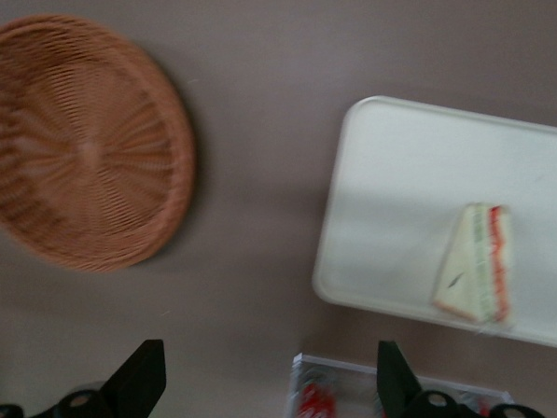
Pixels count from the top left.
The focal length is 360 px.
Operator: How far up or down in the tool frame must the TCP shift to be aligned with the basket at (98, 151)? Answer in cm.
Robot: 10.0cm up
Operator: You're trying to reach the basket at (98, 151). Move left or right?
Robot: left
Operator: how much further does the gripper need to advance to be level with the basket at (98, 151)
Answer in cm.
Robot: 31.9cm
